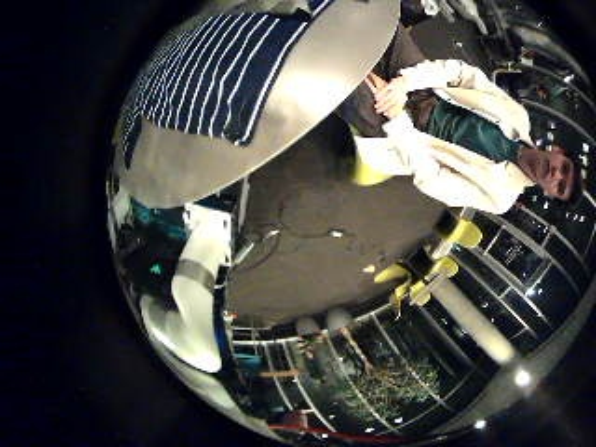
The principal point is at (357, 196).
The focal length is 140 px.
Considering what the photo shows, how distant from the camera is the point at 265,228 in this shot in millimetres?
1015

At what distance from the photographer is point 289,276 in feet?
4.55

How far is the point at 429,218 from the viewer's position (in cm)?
214.6

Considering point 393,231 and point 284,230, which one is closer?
point 284,230

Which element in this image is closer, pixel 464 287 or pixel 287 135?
pixel 287 135

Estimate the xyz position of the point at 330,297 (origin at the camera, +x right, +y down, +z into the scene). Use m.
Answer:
(-0.450, 1.652, 1.980)

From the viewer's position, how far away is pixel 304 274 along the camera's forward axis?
147.1 centimetres

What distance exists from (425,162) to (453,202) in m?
0.20

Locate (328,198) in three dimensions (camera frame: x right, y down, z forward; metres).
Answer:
(-0.246, 0.012, 1.165)

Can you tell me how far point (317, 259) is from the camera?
144.5 centimetres

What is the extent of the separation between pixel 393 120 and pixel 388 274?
2494mm

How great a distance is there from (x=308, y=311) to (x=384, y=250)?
70.79 inches

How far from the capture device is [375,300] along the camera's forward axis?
9.854 ft

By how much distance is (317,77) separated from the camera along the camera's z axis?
0.18 metres

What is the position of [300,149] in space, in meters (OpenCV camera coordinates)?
(-0.393, -0.324, 0.896)

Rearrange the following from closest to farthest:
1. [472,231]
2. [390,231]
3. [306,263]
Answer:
[306,263] → [390,231] → [472,231]

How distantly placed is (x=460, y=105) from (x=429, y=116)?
0.14m

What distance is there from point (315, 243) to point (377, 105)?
4.228ft

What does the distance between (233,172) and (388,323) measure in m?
4.84

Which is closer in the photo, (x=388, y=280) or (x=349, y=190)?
(x=349, y=190)

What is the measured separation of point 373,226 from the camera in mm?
1584

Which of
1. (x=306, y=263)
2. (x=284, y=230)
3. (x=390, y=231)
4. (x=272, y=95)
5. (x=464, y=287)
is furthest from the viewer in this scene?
(x=464, y=287)

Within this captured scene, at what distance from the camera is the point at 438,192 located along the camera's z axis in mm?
476
